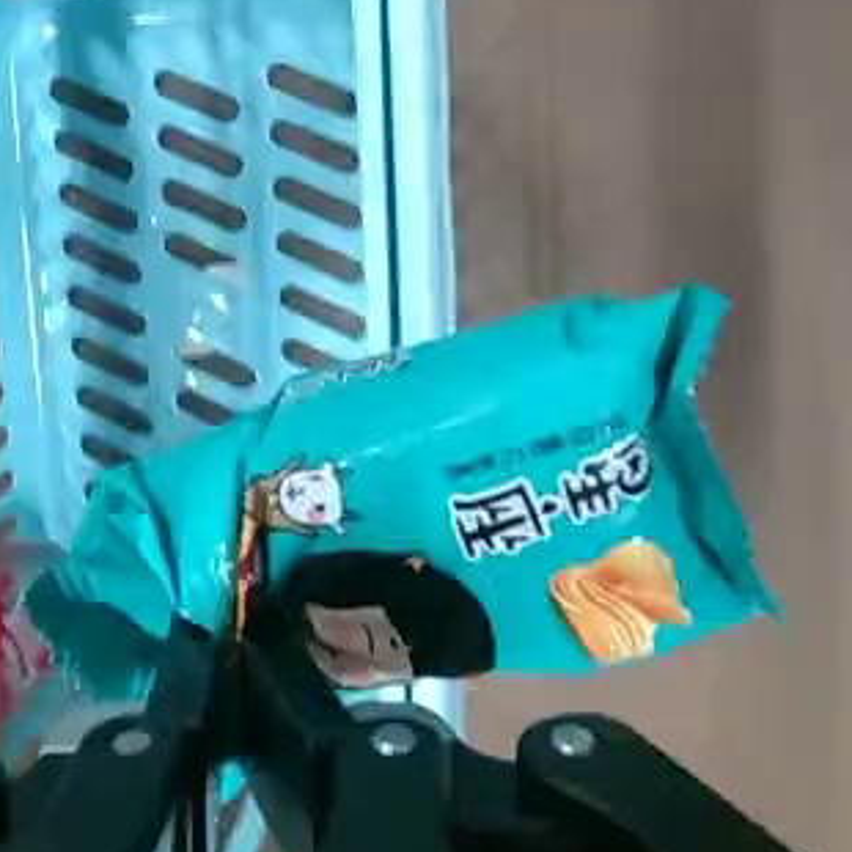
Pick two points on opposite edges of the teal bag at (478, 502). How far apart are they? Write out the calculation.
Physical span ≈ 9.4 cm
Edges: (45, 574), (718, 463)
Span in the image = sqrt((718 - 45)^2 + (574 - 463)^2) = 682 px
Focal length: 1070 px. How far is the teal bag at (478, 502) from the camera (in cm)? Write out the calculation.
Distance = focal length * physical span / span in the image = 1070 * 9.4 / 682 = 14.7 cm
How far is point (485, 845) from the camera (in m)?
0.095
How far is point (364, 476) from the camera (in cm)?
13.7
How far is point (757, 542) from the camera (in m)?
0.403
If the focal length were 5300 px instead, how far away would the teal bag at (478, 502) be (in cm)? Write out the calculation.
Distance = focal length * physical span / span in the image = 5300 * 9.4 / 682 = 73.0 cm
